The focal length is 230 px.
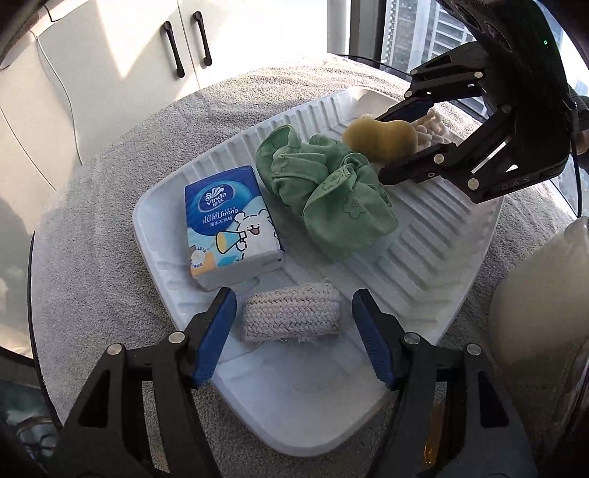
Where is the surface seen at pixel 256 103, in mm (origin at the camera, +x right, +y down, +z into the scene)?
(-47, -173, 261)

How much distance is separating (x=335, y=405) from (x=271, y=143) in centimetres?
16.9

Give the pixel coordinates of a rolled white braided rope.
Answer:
(291, 316)

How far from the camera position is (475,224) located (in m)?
0.147

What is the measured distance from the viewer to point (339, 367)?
108mm

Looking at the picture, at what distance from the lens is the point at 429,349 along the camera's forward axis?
0.207 feet

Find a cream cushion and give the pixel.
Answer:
[538, 294]

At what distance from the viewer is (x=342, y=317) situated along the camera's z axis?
12.3 centimetres

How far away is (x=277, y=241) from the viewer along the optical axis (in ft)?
0.402

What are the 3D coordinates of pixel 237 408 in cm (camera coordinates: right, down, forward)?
(-2.4, 7.7, 7.6)

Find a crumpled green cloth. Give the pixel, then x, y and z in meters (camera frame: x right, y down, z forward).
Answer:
(331, 188), at (0.021, -0.024, 0.116)

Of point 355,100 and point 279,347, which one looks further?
point 355,100

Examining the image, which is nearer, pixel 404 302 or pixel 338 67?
pixel 404 302

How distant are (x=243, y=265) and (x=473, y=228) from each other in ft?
0.588

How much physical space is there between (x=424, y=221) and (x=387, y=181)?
0.043m

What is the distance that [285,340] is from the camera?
0.118 metres

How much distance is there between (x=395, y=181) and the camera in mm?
147

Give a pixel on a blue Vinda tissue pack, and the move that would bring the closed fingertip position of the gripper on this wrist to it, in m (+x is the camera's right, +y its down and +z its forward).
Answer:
(230, 224), offset (-0.035, -0.040, -0.004)

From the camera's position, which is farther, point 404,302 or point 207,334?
point 404,302

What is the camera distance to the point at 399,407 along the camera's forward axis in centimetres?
4.3

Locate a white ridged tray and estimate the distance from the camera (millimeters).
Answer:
(434, 235), 146 millimeters

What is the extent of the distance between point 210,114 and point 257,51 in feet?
0.973
